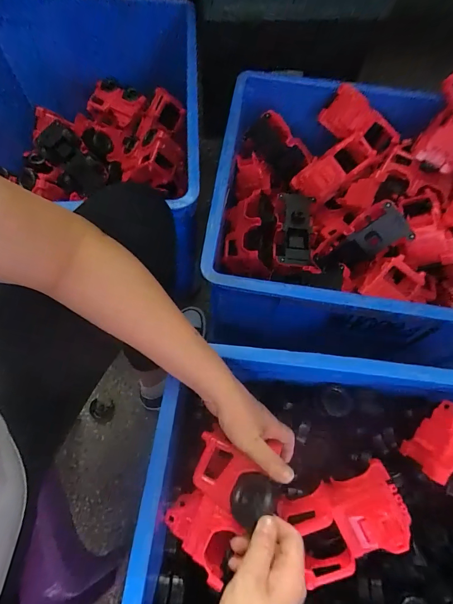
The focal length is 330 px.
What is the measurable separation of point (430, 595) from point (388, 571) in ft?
0.190

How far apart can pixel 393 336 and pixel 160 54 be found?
87.6cm

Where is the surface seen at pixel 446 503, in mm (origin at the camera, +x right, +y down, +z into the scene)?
(288, 264, 429)

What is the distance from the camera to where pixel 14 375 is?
1.692ft

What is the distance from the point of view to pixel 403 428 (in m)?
0.458

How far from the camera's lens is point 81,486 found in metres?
0.647

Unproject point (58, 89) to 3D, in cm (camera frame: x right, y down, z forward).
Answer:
(-48.2, -60.9, 93.9)

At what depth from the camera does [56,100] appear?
3.109 feet

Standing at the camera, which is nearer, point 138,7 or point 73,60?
point 138,7

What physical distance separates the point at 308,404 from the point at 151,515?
240 millimetres

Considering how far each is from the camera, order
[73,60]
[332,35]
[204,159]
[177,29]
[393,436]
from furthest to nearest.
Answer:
[204,159], [73,60], [332,35], [177,29], [393,436]

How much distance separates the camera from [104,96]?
2.836ft

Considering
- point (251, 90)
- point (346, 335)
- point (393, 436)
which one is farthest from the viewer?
point (251, 90)

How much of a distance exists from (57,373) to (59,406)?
5.4 centimetres

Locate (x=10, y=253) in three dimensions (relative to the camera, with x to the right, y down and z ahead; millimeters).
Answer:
(-172, -38, 261)

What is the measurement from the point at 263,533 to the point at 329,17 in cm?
95.5

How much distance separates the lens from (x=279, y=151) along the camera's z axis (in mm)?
688

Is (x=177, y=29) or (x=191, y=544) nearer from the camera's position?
(x=191, y=544)

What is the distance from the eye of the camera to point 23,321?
0.508 m

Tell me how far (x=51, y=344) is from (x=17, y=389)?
0.087 m

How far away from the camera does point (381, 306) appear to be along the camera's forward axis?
0.446 metres

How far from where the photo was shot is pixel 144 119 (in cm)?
87.1

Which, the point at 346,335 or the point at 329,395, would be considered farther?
the point at 346,335
